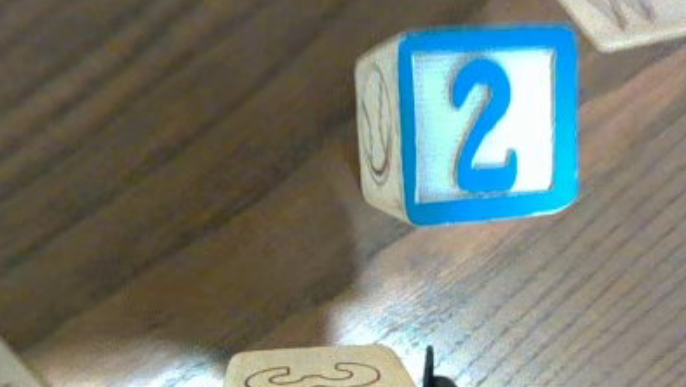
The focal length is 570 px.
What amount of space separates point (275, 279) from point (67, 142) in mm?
49

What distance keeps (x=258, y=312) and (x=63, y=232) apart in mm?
42

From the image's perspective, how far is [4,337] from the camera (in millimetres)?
105

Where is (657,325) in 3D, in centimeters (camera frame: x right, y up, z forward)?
(7.5, -3.1, 13.6)

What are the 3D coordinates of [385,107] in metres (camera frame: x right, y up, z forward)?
(0.007, 0.014, 0.094)

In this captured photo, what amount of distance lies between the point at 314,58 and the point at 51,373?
82mm

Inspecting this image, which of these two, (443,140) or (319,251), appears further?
(319,251)

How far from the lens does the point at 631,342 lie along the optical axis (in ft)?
0.44

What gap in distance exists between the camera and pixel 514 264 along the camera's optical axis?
0.13 meters

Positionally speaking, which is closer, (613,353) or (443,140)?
(443,140)

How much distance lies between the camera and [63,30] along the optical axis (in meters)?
0.10

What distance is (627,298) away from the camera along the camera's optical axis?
0.13 m

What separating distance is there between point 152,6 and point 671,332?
13.7 cm

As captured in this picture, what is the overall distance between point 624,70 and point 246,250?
9.0cm

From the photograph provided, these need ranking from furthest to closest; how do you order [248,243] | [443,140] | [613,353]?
[613,353] > [248,243] > [443,140]

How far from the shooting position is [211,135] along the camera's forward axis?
4.35 inches

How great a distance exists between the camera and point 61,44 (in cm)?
10.4

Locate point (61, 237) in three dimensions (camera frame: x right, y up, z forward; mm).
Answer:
(-55, -9, 106)

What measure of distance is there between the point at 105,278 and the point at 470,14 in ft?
0.30

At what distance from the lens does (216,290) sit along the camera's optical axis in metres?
0.11

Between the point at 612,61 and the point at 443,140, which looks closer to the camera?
the point at 443,140

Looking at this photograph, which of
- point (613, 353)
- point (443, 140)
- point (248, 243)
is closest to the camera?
point (443, 140)

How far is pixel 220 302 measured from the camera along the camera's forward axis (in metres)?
0.11
